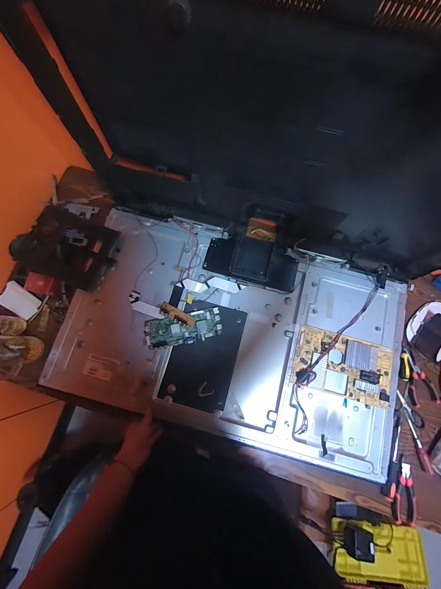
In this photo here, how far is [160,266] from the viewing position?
28.46 inches

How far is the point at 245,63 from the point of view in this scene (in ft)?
1.174

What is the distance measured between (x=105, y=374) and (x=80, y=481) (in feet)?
1.406

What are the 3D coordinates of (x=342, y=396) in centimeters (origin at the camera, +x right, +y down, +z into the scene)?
(32.9, 27.4, 64.7)

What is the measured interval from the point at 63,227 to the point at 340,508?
126.3cm

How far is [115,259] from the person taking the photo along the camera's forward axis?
71.9cm

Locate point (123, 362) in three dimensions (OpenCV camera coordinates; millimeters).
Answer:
(-267, 187, 659)

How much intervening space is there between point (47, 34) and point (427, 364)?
108.8 centimetres

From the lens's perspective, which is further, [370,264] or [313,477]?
[370,264]

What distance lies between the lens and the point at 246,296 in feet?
2.345

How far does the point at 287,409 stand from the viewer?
0.639 meters

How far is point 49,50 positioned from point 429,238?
0.897 meters

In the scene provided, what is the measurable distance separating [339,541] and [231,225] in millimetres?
1035

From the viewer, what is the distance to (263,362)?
0.674 m

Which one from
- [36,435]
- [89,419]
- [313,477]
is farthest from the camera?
[89,419]

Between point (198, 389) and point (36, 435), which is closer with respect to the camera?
point (198, 389)

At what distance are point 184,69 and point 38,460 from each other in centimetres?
156.7

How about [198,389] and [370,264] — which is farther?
[370,264]

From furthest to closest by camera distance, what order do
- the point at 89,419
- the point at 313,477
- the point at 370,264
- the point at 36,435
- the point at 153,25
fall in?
the point at 89,419 > the point at 36,435 > the point at 370,264 > the point at 313,477 > the point at 153,25

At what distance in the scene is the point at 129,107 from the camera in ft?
1.545

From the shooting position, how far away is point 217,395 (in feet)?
2.121

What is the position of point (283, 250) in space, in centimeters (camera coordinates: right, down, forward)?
(19.6, -13.6, 74.1)

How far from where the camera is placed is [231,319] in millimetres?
694
